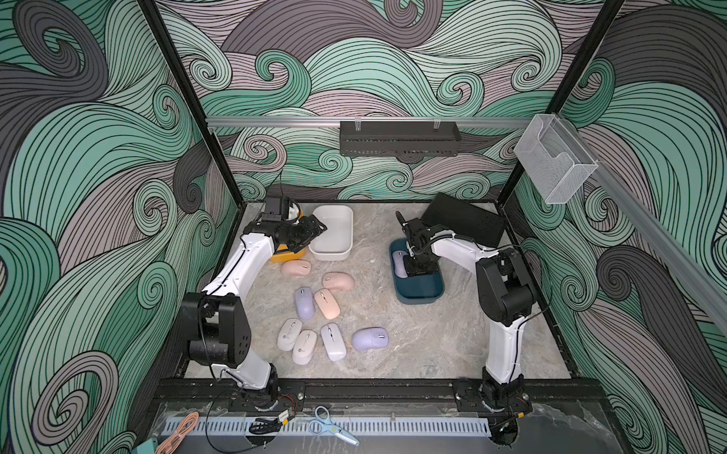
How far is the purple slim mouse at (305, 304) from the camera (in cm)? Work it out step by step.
Endpoints: (305, 287), (305, 320)
Physical size ≈ 10.6 cm
Size in pixels = 320 − 287 = 33 px
Focal length ≈ 280 px
Depth = focal length × physical size ÷ size in pixels = 280 × 10.6 ÷ 33 = 89.9 cm
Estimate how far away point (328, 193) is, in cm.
124.7
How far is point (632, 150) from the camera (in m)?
0.681
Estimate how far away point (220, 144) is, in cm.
106.0
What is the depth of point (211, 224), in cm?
105.1
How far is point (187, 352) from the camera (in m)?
0.453
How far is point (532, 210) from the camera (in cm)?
107.1
